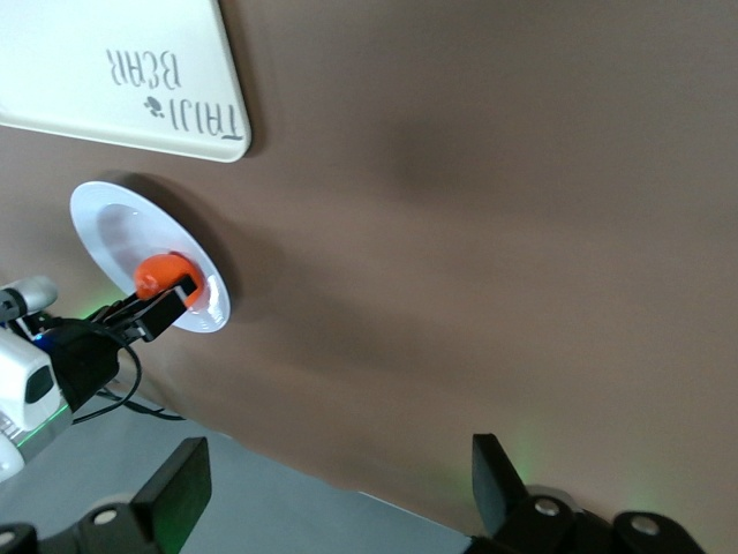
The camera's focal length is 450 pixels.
### what is distance of point column 581, row 247 to the camera
Answer in meters. Format: JSON
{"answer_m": 0.311}

### How far is the plate seen at column 117, row 225 located from point column 585, row 390? Answer in meters. Format: JSON
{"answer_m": 0.532}

### The plate seen at column 117, row 225 — depth? Answer in meters. Format: JSON
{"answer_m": 0.521}

### How far back from the lens is point column 42, row 77? Answer in meters. Format: JSON
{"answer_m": 0.430}

### the camera and the held orange seen at column 165, row 274 less than 0.32 m apart? Format: JSON
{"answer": false}

